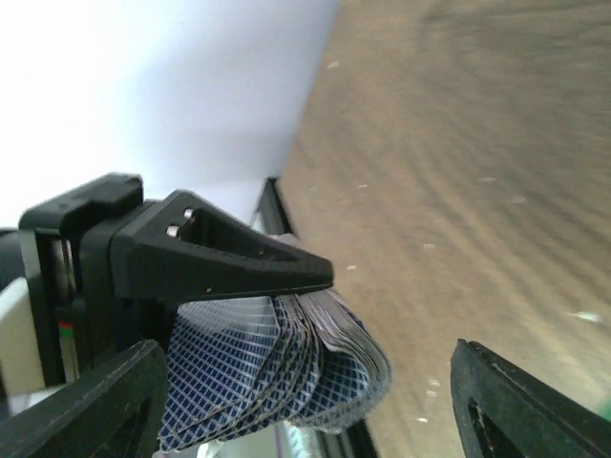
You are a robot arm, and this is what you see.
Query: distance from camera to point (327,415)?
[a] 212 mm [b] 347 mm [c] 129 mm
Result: c
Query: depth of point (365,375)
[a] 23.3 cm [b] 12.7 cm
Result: b
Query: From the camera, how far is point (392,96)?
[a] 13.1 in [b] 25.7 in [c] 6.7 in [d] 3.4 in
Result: a
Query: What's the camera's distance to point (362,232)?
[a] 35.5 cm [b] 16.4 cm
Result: a
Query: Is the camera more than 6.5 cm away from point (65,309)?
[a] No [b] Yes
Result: b
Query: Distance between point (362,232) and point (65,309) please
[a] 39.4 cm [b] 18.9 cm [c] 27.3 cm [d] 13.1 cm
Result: c
